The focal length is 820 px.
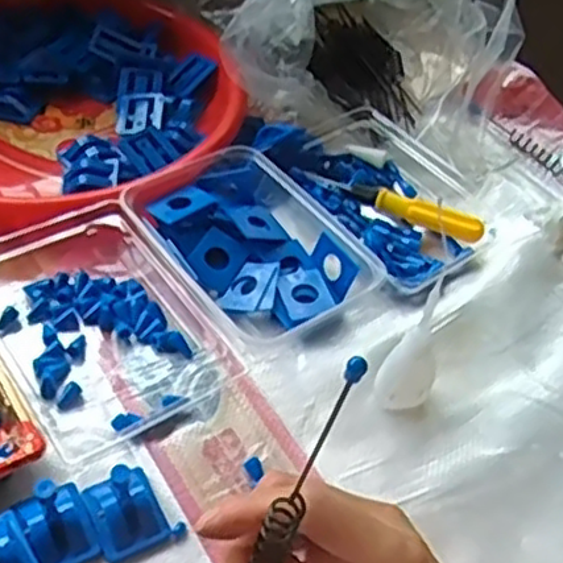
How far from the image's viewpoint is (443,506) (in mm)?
454

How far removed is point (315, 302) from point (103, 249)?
0.503 feet

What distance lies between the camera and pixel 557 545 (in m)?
0.445

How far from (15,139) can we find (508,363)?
0.412 m

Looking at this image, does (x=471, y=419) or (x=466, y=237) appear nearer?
(x=471, y=419)

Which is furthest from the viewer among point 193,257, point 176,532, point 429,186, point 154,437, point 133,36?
point 133,36

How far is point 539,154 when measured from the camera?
69.7 centimetres

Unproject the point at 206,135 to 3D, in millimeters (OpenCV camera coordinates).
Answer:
(-60, -117, 653)

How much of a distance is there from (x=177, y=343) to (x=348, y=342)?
0.111 metres

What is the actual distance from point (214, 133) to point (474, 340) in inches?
10.27

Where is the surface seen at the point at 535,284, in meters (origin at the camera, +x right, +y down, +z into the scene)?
(0.184, 0.002, 0.587)

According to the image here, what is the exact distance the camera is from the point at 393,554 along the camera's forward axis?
0.313 metres

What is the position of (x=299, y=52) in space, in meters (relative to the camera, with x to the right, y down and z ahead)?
(0.015, -0.189, 0.666)

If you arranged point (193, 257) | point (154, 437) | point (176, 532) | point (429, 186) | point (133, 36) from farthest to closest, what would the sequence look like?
point (133, 36) > point (429, 186) > point (193, 257) > point (154, 437) > point (176, 532)

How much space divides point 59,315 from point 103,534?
0.159 m

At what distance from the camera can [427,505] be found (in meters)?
0.453

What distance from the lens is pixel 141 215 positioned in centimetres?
56.2

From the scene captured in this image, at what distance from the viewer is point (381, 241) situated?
59.6 cm

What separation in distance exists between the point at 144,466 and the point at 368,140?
33.1 centimetres

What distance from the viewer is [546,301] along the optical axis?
1.887 ft

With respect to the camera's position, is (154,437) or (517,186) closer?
(154,437)

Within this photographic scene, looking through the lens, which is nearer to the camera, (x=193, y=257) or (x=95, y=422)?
(x=95, y=422)

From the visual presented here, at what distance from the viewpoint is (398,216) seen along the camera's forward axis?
2.045 feet
